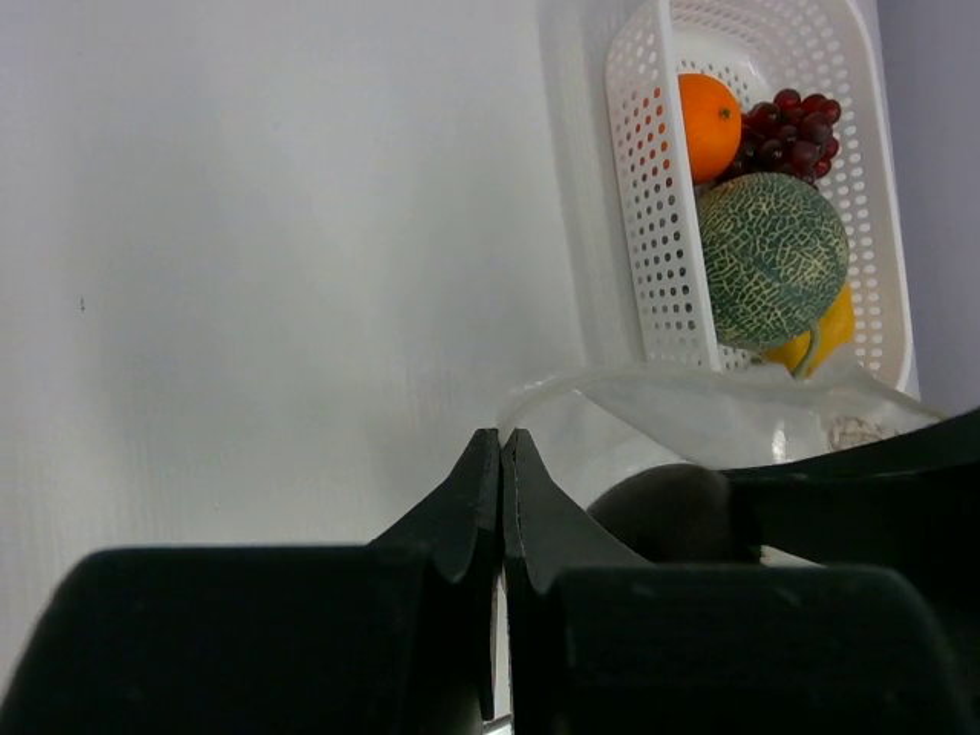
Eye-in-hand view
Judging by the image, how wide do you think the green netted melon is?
87 millimeters wide.
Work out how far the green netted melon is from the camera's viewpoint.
The green netted melon sits about 360 millimeters away.
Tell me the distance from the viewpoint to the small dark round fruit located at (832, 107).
Close to 445 millimeters.
